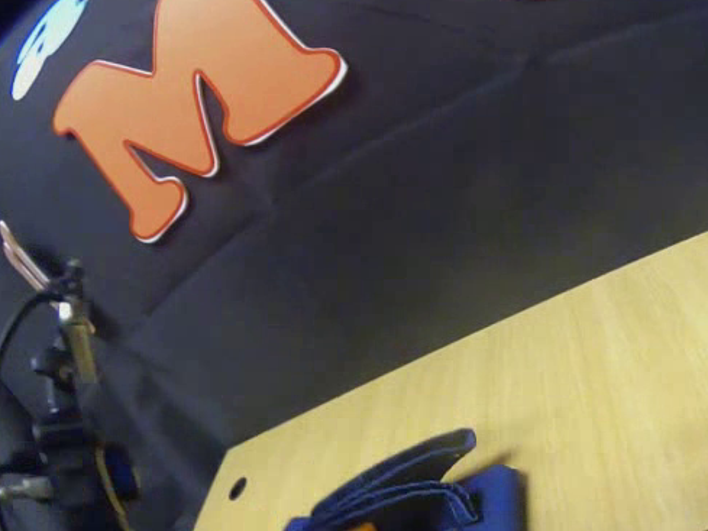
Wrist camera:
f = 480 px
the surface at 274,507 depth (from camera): 63 cm.
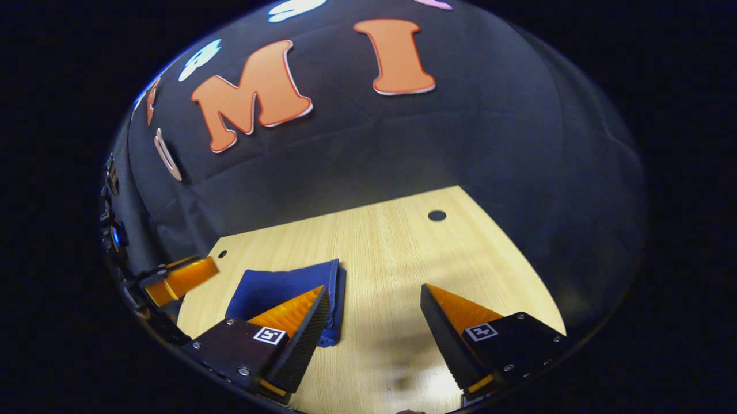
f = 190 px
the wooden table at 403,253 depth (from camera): 43 cm.
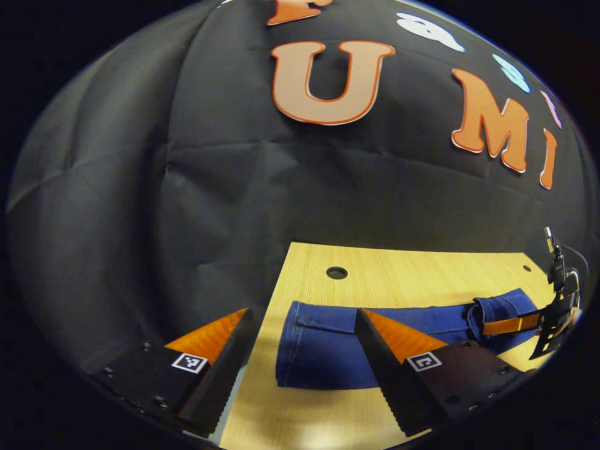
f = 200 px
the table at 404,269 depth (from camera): 51 cm.
